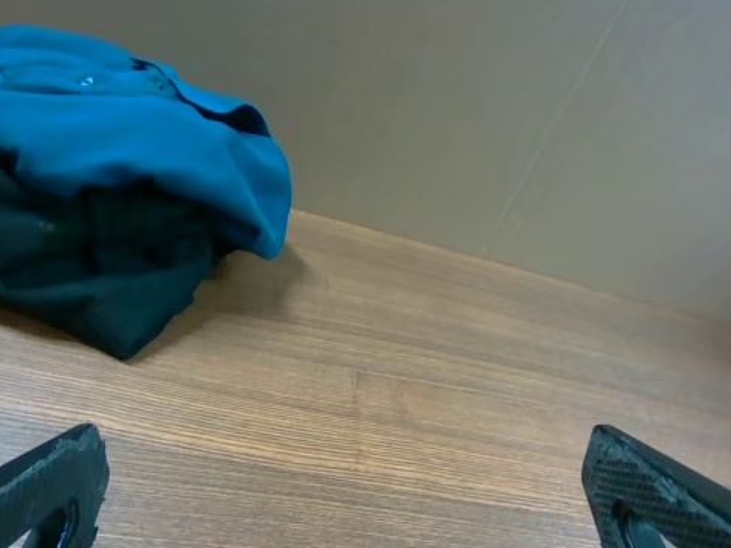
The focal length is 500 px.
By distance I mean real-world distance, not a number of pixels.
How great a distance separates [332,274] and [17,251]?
0.276 metres

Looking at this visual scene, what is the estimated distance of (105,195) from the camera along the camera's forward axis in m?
0.305

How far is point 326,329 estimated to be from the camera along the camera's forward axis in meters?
0.421

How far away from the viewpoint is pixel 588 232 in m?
0.650

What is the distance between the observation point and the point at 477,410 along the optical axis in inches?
15.52

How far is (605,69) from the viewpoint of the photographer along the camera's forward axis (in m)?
0.538

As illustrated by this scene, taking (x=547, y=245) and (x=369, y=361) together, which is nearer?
(x=369, y=361)

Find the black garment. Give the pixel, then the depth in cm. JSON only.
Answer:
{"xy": [29, 250], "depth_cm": 29.6}

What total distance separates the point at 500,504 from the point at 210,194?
28.5 cm

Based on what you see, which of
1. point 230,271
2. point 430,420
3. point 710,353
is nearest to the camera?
point 430,420

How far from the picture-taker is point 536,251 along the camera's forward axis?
0.662 metres

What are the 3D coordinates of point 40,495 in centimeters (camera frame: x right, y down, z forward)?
(-5.0, 3.4, 7.3)

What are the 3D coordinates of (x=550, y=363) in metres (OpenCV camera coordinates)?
(0.183, 0.088, 0.494)

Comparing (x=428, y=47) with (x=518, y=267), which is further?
(x=518, y=267)

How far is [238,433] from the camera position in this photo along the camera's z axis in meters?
0.300

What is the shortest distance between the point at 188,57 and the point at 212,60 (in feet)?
0.084

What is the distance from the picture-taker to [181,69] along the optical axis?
0.519m

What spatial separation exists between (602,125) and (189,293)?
0.489 metres
